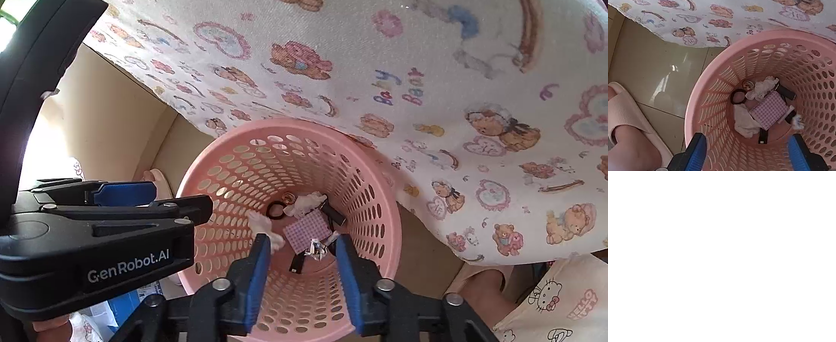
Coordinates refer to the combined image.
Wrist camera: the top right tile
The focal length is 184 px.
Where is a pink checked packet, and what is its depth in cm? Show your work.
Pixel: (768, 113)
Edges: (757, 121), (782, 98)
Apparent size = √((782 − 757)² + (121 − 98)²) = 34 px
True size ≈ 7.2 cm
Depth = focal length × true size ÷ apparent size = 184 × 7.2 ÷ 34 = 39.0 cm
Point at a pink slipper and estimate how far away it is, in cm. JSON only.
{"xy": [622, 111], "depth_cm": 33.9}
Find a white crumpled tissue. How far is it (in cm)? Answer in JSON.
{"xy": [745, 124], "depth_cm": 40.5}
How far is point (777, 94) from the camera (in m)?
0.393
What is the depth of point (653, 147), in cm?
36.8
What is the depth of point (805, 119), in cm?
39.2
